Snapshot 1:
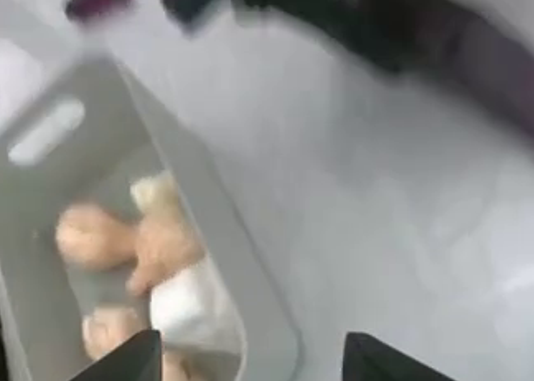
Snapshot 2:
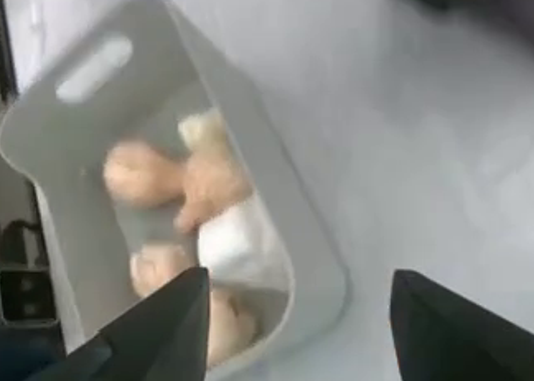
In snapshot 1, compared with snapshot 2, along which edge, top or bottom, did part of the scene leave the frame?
bottom

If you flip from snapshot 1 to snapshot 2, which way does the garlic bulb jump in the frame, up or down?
up

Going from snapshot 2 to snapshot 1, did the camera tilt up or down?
up

